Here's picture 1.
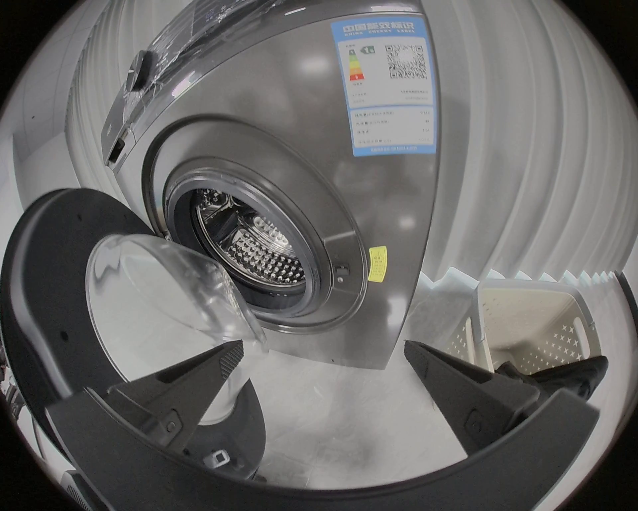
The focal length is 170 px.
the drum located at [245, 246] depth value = 60 cm
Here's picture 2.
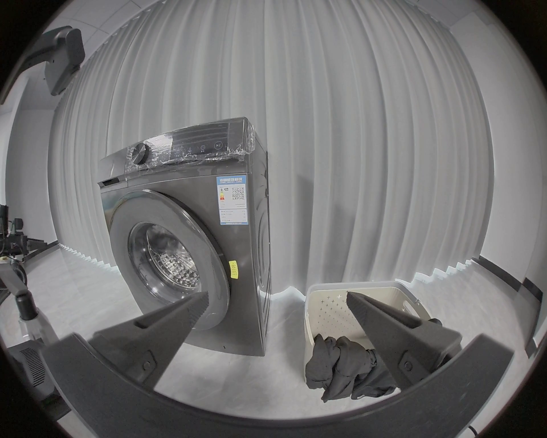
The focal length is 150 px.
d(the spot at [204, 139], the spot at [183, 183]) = 11 cm
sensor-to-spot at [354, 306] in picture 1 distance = 27 cm
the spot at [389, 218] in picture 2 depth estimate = 71 cm
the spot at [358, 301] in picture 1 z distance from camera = 26 cm
